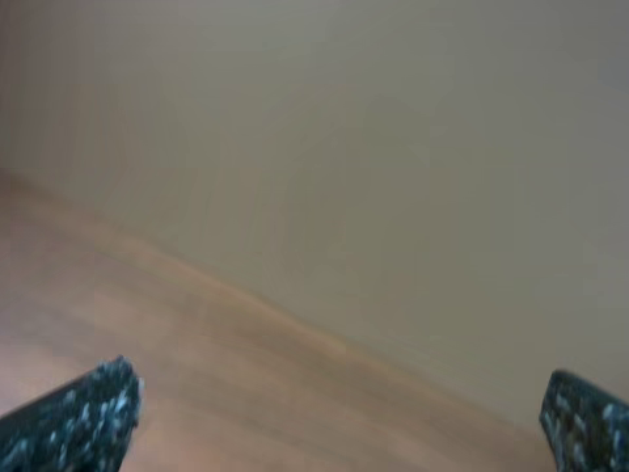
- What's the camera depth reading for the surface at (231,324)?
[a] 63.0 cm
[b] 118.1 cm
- a
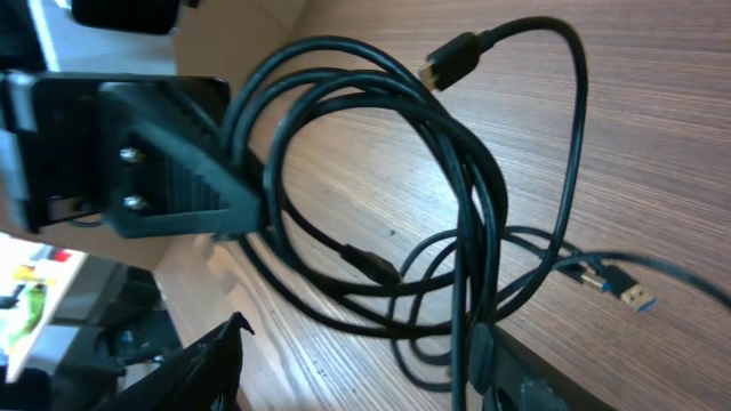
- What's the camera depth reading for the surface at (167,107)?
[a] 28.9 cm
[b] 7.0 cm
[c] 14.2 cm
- c
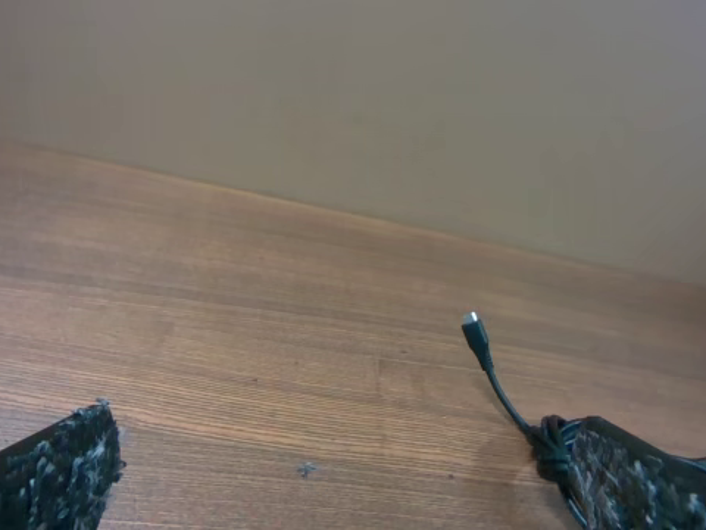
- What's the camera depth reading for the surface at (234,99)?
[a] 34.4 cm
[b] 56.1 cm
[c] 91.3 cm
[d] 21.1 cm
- b
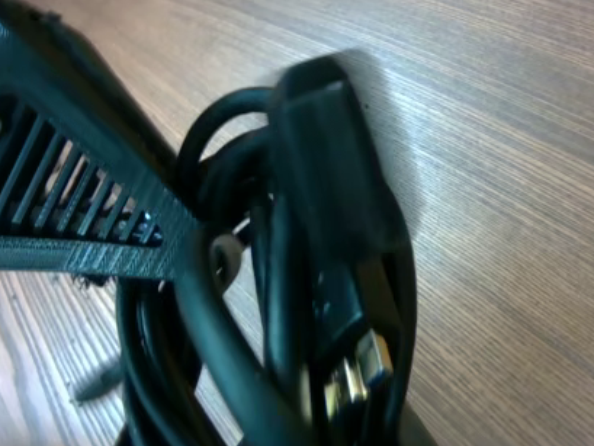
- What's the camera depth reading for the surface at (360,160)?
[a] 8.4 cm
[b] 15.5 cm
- a
